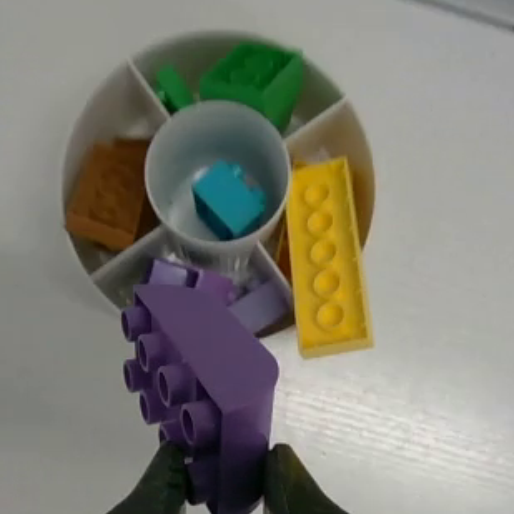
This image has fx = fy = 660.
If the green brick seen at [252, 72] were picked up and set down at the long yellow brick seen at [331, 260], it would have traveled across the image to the right.
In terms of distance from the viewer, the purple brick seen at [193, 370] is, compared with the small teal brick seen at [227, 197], closer.
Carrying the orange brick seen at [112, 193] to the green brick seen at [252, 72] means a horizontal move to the right in the frame.
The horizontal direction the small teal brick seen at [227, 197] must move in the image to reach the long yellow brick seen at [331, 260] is right.
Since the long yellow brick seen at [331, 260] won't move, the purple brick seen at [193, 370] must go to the right in the image to meet it.
